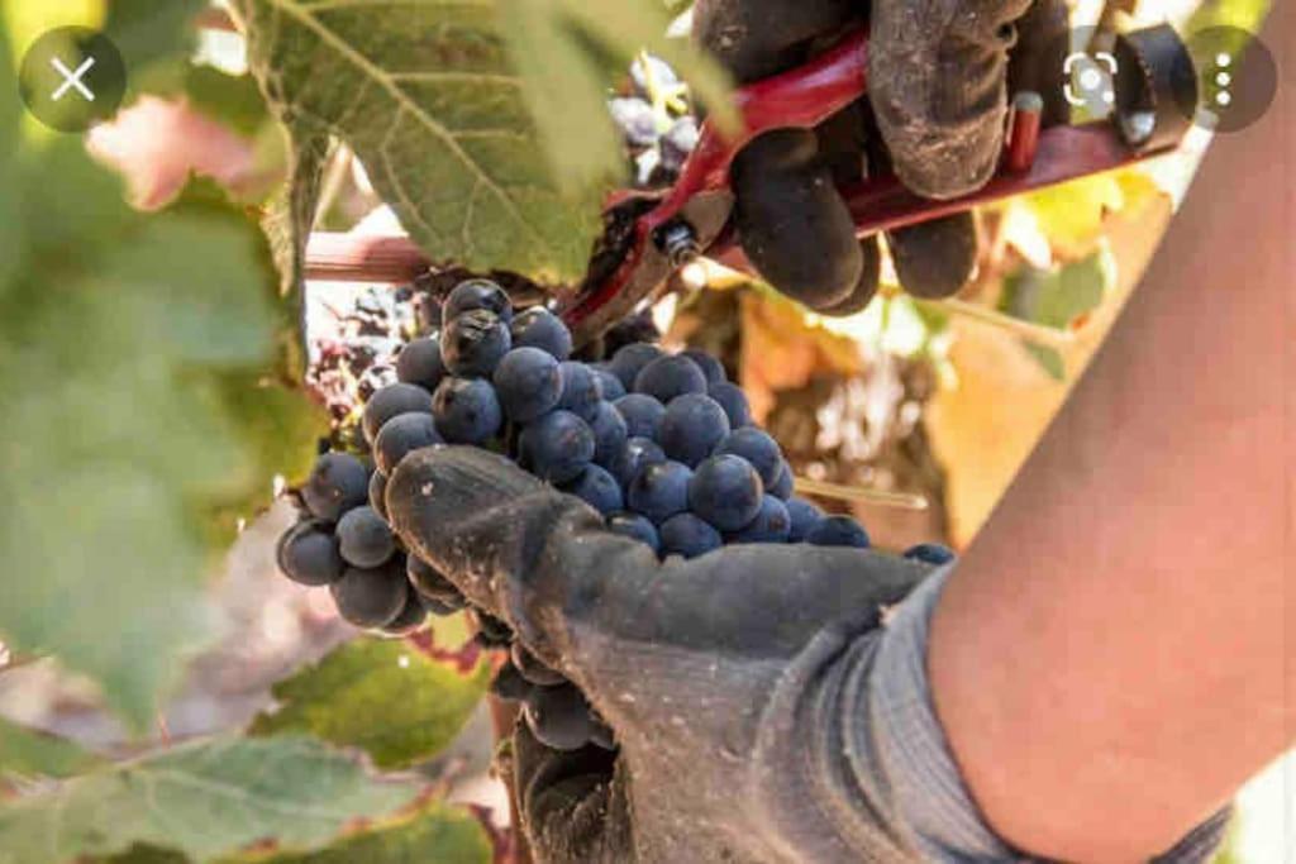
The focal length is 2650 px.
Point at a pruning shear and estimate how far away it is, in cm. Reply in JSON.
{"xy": [871, 200], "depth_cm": 63.6}
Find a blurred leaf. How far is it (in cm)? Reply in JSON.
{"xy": [379, 701], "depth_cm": 58.6}
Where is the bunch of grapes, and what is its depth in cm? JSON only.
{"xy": [565, 440], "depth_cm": 54.9}
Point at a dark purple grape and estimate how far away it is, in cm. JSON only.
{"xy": [725, 492], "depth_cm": 54.5}
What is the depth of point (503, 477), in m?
0.544
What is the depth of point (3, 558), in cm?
33.4
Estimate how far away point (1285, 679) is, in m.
0.415
